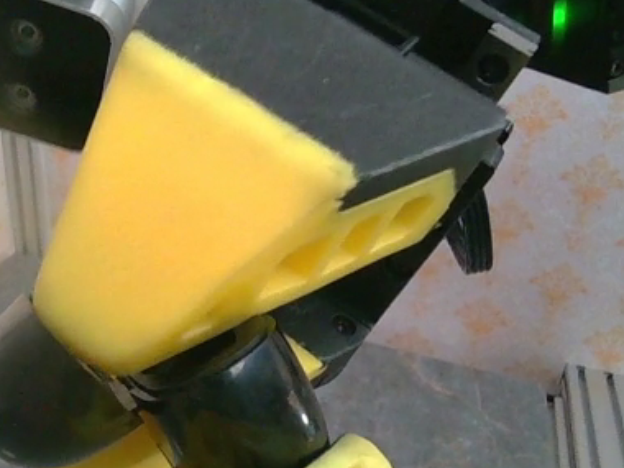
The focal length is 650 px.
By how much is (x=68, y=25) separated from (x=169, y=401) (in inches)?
4.04

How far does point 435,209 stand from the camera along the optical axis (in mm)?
104

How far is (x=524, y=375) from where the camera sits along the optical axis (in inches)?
31.37

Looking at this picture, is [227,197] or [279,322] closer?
[227,197]

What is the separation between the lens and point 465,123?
0.307 ft

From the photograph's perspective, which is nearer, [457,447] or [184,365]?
[184,365]

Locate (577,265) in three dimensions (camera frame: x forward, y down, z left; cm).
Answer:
(73.0, 3.5, -28.5)

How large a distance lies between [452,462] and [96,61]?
555 millimetres

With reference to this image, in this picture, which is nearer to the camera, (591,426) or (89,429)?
(89,429)

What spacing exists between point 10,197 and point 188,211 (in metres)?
0.880

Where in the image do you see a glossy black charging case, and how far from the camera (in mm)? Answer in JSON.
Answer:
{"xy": [250, 426], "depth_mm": 76}

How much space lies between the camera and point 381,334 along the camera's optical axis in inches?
32.47

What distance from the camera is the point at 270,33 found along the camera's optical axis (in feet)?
0.291

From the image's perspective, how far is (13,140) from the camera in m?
0.822

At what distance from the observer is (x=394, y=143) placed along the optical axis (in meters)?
0.084

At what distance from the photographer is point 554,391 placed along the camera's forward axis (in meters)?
0.789

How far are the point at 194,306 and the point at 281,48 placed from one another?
0.037 meters

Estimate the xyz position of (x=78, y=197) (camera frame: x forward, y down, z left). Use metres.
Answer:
(0.076, -0.004, 0.028)
